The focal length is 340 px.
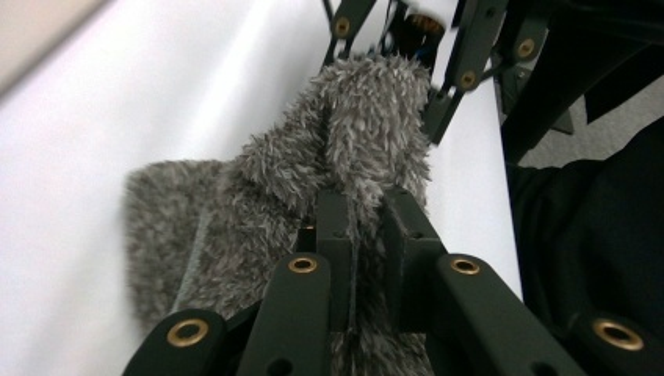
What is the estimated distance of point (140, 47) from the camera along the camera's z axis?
215mm

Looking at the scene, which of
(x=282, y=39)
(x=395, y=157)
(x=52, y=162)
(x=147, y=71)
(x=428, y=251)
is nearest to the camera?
(x=428, y=251)

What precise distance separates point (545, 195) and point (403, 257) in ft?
1.02

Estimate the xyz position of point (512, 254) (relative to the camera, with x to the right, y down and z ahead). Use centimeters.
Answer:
(11.0, 4.0, 20.3)

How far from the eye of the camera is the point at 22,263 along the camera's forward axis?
14.7 cm

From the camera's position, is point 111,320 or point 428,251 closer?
point 428,251

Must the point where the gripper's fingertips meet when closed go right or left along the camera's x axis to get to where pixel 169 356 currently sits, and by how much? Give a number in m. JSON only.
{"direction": "left", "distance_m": 0.035}

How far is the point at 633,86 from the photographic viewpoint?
0.91m

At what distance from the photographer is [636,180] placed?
0.29 m

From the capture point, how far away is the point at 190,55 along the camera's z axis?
221mm

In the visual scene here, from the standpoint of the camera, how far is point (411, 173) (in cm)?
9.9

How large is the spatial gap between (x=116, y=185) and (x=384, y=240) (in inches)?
5.87

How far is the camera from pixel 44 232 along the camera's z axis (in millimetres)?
154

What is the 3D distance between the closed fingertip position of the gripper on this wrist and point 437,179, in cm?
12.0

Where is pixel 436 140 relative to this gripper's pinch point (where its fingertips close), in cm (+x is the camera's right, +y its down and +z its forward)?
(3.7, -2.8, 4.1)

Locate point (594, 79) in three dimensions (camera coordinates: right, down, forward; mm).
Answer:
(315, -129, 401)

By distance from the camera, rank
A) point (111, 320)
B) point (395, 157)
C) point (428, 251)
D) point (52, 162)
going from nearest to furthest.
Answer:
point (428, 251) < point (395, 157) < point (111, 320) < point (52, 162)

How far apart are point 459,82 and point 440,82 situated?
13.0 centimetres

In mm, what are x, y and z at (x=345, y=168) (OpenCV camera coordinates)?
(4, -5, 95)

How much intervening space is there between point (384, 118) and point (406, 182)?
1.9cm

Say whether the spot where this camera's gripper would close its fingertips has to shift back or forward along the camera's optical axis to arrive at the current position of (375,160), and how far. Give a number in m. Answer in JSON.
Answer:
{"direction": "back", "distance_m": 0.018}

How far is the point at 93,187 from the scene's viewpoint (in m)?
0.17

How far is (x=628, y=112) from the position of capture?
4.462 ft

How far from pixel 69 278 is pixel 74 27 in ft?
0.52

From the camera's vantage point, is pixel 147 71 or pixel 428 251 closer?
pixel 428 251

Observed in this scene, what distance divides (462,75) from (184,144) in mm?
148

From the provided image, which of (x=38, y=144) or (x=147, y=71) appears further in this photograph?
(x=147, y=71)
